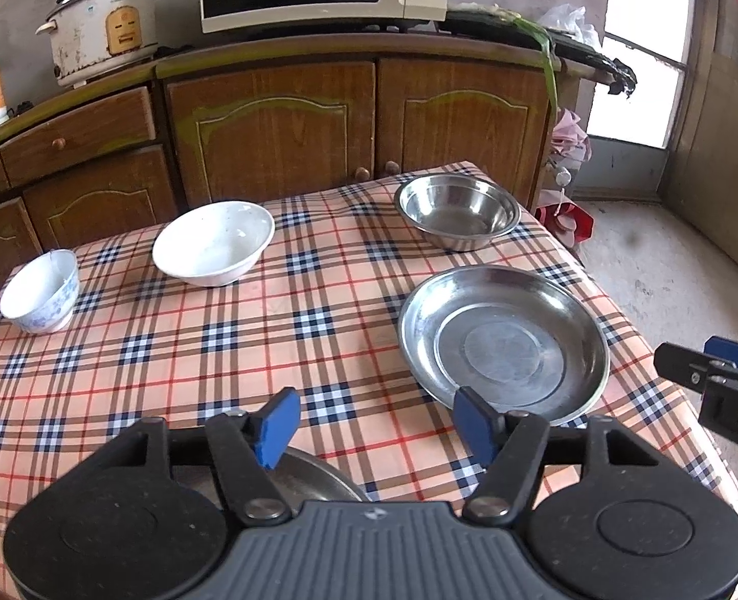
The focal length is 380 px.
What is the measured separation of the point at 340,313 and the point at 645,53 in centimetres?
201.1

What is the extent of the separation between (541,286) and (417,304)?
151 millimetres

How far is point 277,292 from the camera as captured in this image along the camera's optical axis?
1.429ft

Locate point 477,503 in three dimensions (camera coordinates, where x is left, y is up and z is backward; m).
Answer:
(-0.019, -0.036, -0.059)

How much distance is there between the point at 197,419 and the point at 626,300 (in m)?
1.310

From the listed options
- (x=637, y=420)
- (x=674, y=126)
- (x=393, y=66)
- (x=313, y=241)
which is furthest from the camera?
(x=674, y=126)

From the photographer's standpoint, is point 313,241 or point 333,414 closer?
point 333,414

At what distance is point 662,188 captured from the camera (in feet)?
5.618

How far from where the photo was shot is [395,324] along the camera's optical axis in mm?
402

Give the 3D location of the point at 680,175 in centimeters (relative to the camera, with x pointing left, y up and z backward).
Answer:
(-176.4, 72.5, -154.1)

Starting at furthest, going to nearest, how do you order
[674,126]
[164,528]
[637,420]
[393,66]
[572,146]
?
[674,126] > [572,146] > [393,66] > [637,420] > [164,528]

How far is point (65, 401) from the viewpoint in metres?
0.307

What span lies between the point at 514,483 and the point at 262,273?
43.1 cm

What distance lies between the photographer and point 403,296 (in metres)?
0.432

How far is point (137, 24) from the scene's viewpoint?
0.558m

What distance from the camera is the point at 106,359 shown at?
352 millimetres

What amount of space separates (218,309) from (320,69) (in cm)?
45.0

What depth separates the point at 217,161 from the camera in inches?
25.41

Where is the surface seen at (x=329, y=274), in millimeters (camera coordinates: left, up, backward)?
(47, 30, -455)

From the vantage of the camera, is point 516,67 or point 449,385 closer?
point 449,385

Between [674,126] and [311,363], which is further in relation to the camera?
[674,126]

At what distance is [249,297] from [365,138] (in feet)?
1.354

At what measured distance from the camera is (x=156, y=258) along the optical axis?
0.398m
